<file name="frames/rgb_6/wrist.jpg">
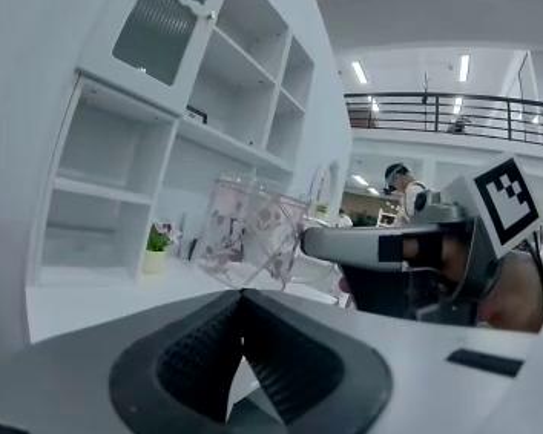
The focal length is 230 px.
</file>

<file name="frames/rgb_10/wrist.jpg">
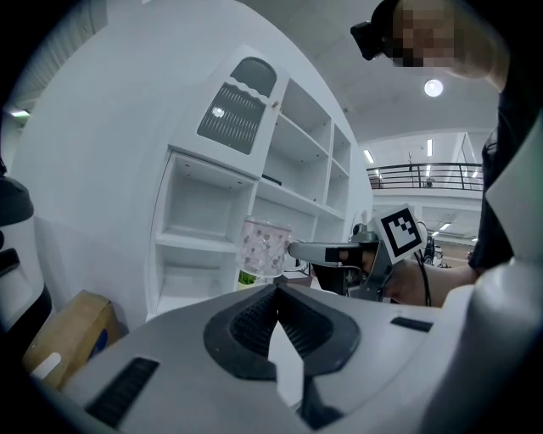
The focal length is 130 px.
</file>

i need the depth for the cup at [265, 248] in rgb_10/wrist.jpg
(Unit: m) About 0.186 metres.
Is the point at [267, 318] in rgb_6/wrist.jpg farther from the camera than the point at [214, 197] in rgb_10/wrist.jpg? Nope.
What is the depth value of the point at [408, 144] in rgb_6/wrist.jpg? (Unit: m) About 4.112 metres.
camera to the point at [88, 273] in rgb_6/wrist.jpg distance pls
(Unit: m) About 0.524 metres.
